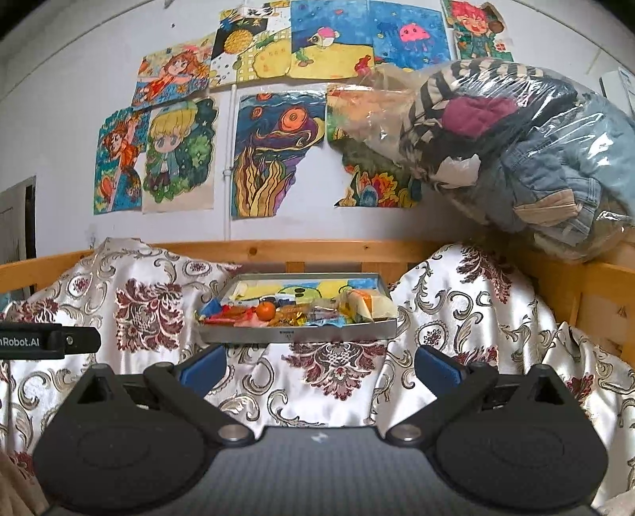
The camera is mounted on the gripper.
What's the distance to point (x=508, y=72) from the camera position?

37.6 cm

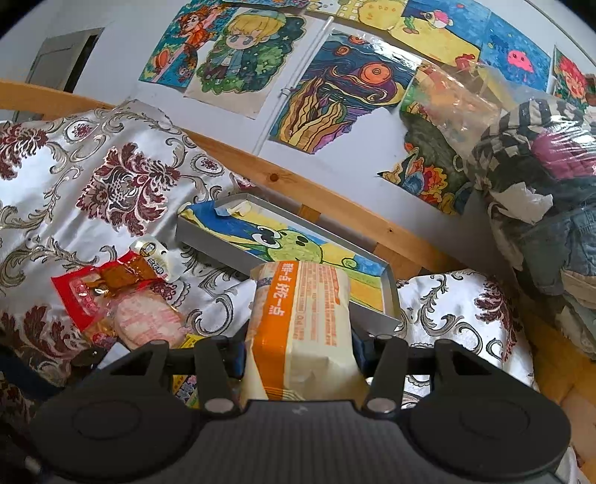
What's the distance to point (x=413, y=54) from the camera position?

55.0 cm

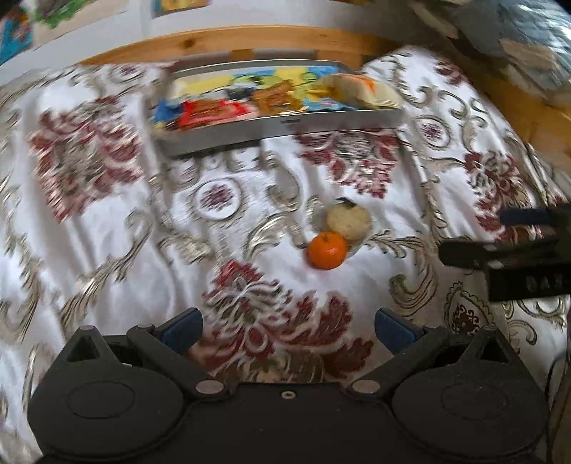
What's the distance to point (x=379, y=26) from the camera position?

49.9 cm

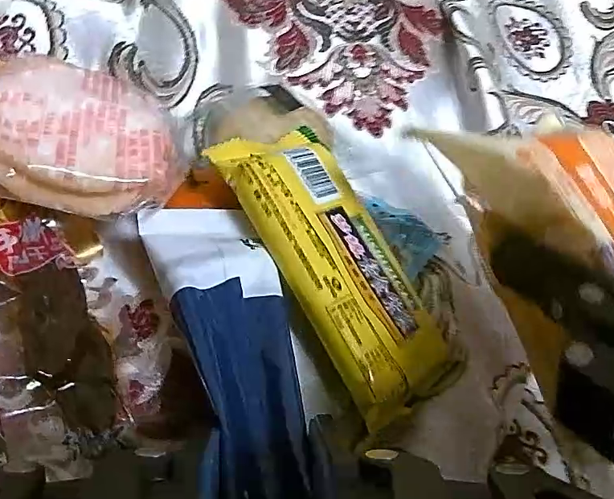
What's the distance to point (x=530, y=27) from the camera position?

41.5 cm

